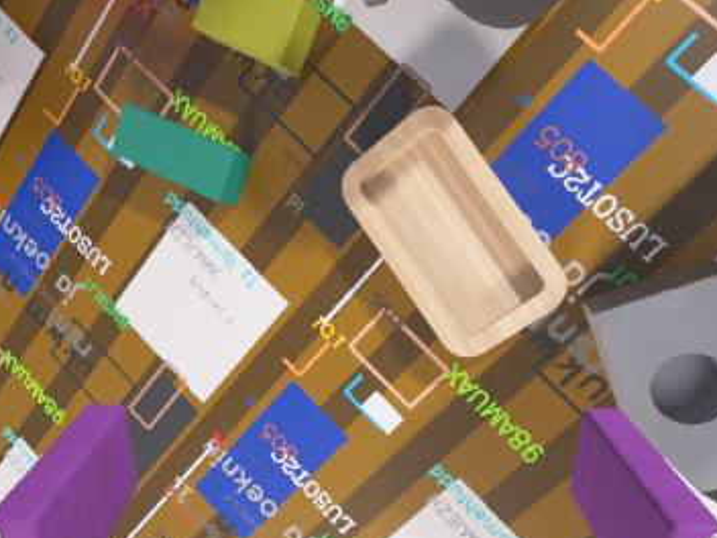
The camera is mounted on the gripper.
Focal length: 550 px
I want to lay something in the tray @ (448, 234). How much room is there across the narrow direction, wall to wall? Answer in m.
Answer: 0.036
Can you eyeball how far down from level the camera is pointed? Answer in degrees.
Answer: 72
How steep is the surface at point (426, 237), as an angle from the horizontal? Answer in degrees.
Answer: 0
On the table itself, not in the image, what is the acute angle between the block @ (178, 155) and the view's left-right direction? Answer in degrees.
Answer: 23
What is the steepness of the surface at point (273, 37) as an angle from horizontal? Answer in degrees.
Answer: 1
